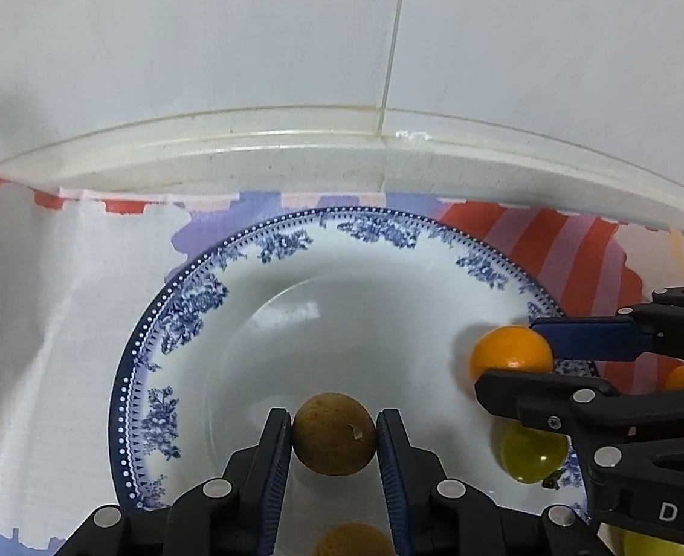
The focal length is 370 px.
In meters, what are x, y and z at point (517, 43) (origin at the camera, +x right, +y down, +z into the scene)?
(0.102, -0.142, 0.169)

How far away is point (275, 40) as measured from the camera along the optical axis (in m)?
0.163

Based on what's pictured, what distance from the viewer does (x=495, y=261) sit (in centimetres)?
19.5

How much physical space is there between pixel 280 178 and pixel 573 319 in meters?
0.173

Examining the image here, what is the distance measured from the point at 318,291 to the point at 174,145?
0.121 m

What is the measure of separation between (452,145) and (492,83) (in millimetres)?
49

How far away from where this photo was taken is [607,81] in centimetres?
18.1

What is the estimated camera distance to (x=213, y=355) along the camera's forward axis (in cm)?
14.8

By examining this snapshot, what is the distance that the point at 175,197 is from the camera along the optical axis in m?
0.205

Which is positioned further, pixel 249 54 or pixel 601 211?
pixel 601 211

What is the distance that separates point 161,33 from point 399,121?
14.5 cm

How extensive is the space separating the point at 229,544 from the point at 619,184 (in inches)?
13.26

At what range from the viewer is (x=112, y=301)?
169mm

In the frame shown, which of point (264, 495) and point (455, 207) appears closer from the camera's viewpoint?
point (264, 495)

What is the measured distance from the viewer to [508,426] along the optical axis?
12.9cm

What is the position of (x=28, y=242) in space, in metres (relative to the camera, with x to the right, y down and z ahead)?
(-0.164, -0.026, 0.143)

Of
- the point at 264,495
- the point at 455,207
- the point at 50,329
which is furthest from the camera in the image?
the point at 455,207

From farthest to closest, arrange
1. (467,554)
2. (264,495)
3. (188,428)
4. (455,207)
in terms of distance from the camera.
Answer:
(455,207) → (188,428) → (264,495) → (467,554)

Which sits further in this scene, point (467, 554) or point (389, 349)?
point (389, 349)

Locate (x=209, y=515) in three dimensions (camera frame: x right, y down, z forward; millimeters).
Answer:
(-27, 47, 61)

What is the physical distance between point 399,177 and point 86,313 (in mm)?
197

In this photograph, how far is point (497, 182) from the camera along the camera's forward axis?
0.229 m

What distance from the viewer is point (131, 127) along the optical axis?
182 millimetres
